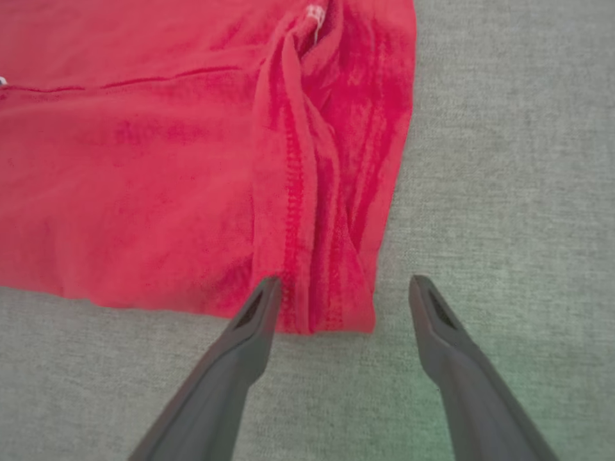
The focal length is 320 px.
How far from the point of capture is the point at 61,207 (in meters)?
0.144

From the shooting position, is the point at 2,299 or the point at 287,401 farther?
the point at 2,299

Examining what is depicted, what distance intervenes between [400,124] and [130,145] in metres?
0.119

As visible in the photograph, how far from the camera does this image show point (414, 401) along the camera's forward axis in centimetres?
10.9

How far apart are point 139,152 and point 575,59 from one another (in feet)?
0.652

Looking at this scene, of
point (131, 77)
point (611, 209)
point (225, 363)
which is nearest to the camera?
point (225, 363)

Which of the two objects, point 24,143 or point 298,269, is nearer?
point 298,269

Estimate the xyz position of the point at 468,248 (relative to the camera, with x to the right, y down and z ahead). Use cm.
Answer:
(6.1, 0.7, 11.5)

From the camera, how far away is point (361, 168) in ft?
0.401

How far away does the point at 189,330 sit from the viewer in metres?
0.132

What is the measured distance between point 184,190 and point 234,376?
3.45 inches

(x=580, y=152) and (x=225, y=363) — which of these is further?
(x=580, y=152)

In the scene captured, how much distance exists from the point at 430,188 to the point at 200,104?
0.107 metres

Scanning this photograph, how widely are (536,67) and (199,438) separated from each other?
7.03 inches

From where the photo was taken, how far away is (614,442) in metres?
0.092

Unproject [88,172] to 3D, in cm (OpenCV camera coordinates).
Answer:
(-9.9, -2.6, 14.9)

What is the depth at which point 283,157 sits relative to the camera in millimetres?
115

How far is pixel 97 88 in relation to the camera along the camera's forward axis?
0.161 metres

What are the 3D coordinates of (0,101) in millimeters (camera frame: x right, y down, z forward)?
(-166, -70, 176)

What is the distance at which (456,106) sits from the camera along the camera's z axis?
0.431ft

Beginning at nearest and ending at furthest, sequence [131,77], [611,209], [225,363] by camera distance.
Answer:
[225,363] → [611,209] → [131,77]

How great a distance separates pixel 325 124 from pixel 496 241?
3.12 inches

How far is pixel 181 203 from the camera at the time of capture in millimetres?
134
